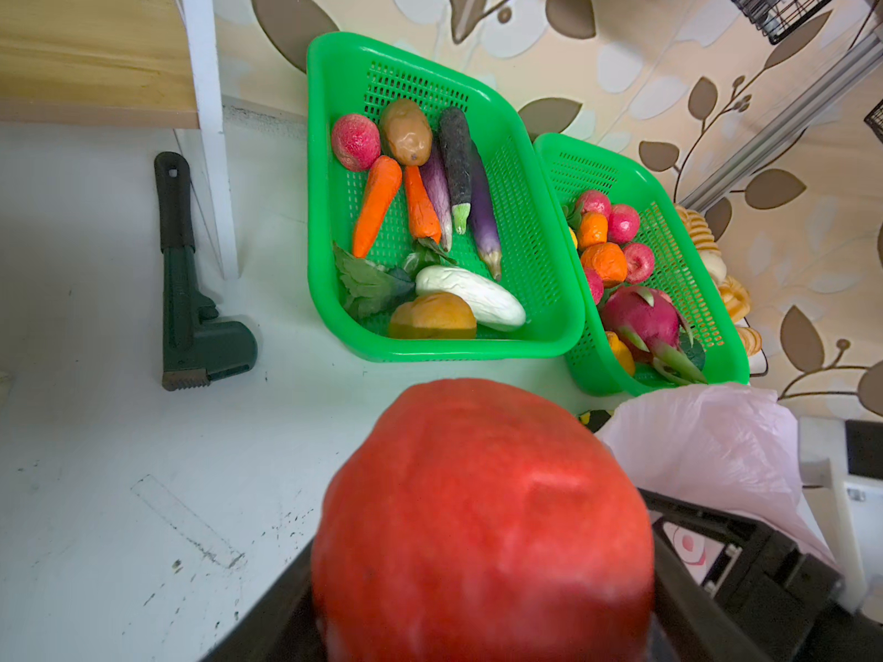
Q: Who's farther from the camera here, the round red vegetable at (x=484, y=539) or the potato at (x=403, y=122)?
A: the potato
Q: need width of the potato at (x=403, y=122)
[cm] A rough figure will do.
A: 5 cm
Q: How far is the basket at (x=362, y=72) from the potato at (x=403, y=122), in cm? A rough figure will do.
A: 8 cm
